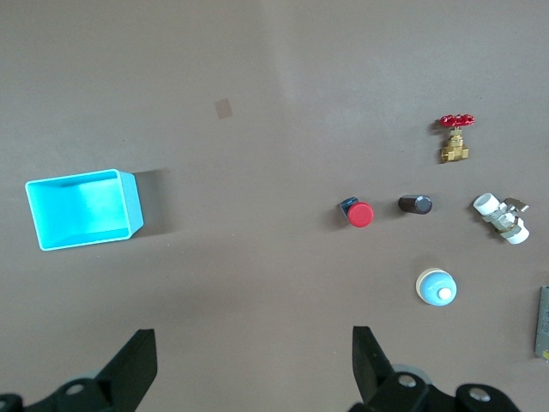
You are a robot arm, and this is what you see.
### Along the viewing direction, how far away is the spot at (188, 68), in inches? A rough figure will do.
approximately 21 inches

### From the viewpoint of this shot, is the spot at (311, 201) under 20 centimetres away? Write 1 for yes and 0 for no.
0

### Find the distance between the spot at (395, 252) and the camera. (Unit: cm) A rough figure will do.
approximately 59 centimetres

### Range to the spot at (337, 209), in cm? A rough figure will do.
approximately 58 centimetres

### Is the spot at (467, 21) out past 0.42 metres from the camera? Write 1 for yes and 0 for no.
1

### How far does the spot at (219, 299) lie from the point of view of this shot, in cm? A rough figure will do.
approximately 59 centimetres

